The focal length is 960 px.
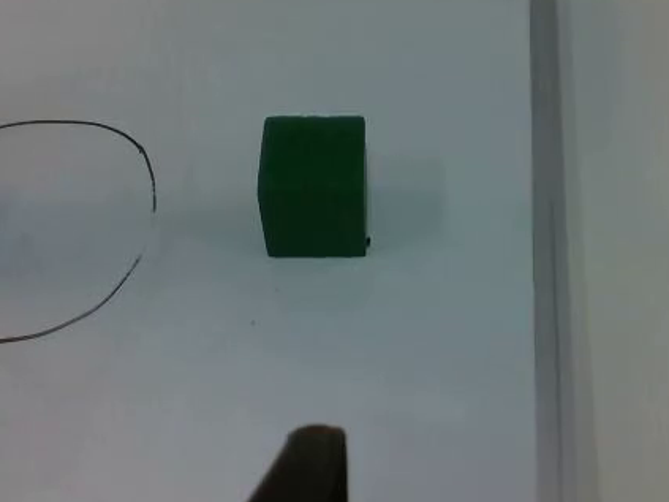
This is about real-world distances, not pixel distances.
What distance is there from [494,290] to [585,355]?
0.052 m

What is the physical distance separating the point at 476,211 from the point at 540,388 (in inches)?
4.11

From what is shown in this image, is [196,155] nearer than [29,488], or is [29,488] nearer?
[29,488]

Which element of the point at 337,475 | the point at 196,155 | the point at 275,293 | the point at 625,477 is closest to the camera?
the point at 337,475

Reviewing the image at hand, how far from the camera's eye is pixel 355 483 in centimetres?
39.6

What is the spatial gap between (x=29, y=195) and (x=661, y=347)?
12.77 inches

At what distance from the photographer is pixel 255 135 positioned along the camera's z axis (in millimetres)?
527

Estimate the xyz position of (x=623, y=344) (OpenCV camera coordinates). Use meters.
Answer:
(0.131, 0.042, 0.432)

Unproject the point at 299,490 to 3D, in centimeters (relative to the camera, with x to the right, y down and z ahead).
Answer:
(-0.4, 2.4, 10.0)

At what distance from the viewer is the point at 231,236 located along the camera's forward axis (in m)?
0.484

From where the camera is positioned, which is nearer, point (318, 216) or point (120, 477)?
point (120, 477)

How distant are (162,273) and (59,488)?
0.112 metres

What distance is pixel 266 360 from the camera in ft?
1.434

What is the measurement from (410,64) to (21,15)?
246mm

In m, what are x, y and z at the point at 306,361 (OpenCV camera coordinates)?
(-0.013, 0.050, 0.435)

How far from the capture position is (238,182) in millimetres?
506

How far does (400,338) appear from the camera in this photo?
1.437 ft

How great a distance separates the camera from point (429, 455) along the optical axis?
401 millimetres

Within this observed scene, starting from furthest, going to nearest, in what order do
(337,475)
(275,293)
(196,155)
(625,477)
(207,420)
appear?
(196,155) → (275,293) → (207,420) → (625,477) → (337,475)

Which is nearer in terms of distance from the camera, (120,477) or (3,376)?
(120,477)

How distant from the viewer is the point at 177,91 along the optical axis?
21.83 inches

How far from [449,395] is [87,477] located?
155mm

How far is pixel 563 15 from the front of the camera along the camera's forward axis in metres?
0.577
